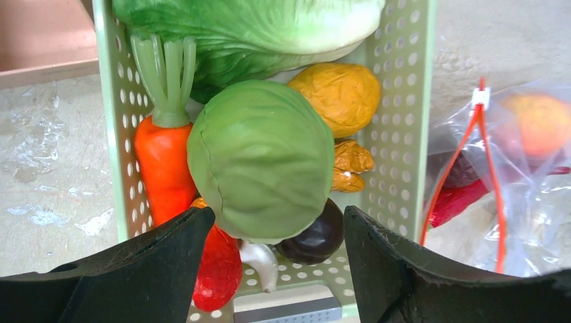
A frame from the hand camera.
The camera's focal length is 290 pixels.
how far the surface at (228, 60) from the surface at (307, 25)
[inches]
2.2in
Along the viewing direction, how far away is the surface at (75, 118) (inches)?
8.9in
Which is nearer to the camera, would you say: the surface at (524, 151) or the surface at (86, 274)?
the surface at (86, 274)
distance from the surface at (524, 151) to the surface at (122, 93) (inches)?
13.3in
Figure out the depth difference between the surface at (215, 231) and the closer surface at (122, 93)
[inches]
1.1in
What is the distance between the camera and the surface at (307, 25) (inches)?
7.2in
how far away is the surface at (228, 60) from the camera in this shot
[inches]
7.7in
